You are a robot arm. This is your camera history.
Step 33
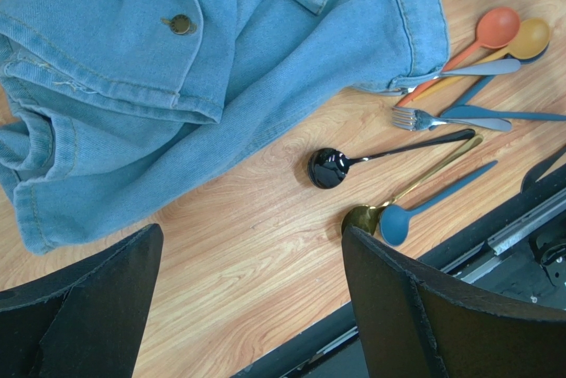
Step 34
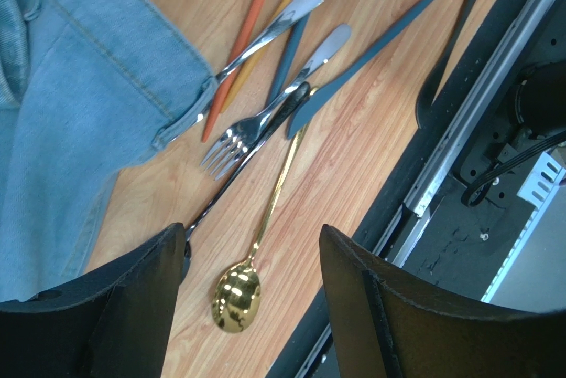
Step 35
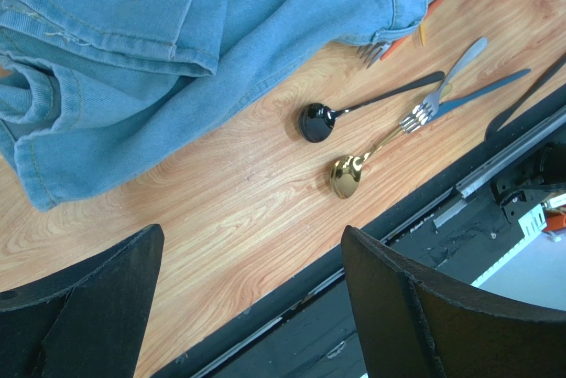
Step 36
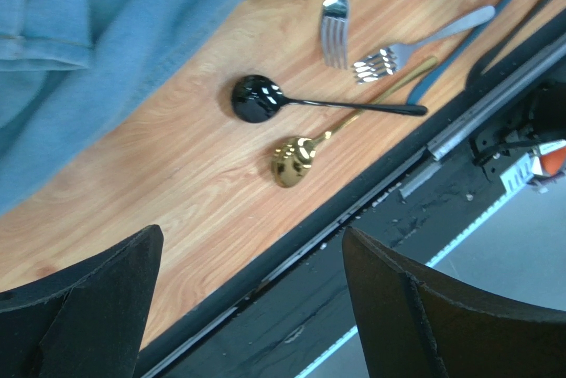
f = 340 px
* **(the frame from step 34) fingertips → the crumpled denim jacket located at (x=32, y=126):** 6.2 inches.
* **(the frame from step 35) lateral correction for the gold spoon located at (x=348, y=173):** Right.
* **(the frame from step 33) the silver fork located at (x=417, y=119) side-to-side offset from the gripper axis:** 6.8 inches to the right.
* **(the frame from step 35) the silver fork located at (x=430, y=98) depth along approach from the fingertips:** 9.8 inches.
